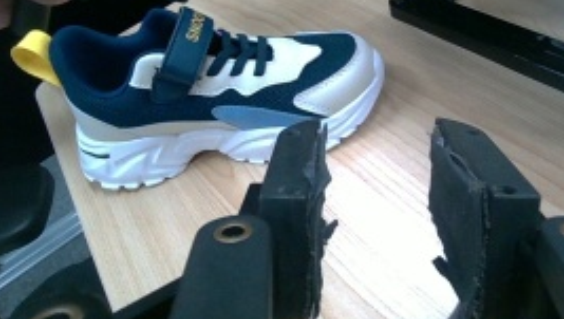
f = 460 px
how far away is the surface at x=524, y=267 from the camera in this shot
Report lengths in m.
0.073 m
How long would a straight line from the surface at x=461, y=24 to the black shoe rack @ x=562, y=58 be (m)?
0.077 m
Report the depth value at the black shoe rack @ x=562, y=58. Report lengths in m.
0.260 m
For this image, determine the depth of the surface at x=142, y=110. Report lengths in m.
0.291 m
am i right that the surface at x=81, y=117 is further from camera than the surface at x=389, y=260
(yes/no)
yes
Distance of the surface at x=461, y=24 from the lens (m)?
0.313 m
